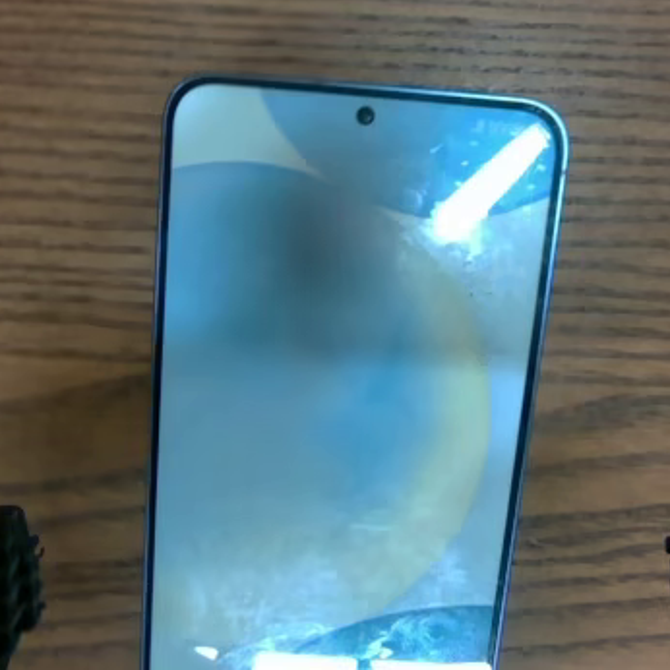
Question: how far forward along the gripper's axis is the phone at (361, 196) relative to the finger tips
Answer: Around 1.8 inches to go.

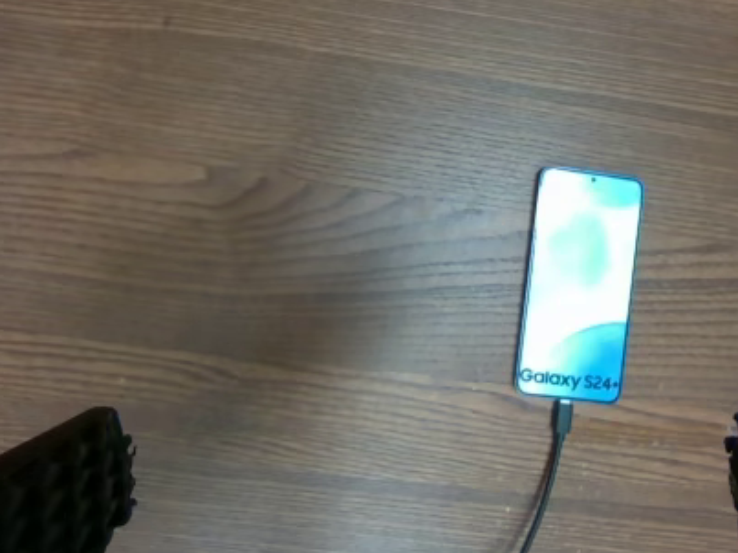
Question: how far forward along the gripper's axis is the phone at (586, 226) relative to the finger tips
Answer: Around 11.9 inches to go.

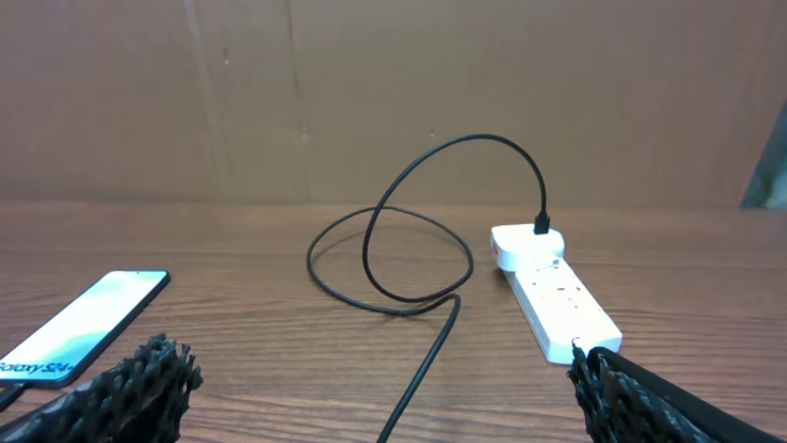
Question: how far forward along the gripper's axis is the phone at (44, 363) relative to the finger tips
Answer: Around 7.0 inches to go.

